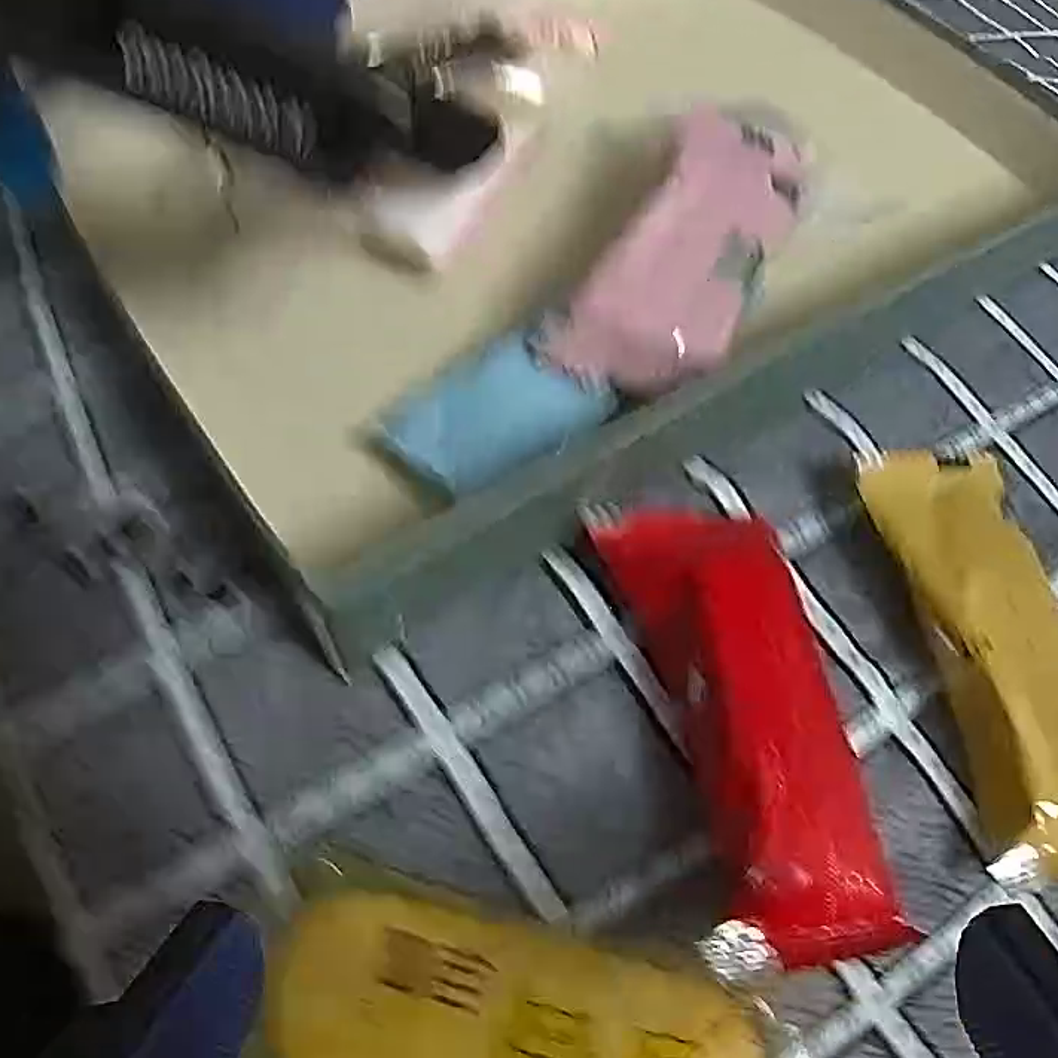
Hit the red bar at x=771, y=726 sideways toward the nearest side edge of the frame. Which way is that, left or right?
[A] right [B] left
[A] right
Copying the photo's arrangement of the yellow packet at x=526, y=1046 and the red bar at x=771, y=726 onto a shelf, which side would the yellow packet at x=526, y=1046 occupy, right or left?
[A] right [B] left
[B] left
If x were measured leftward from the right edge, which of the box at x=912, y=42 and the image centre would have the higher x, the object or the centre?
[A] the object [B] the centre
[B] the centre
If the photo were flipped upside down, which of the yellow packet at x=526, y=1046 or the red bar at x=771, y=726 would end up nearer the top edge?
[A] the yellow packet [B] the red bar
[A] the yellow packet
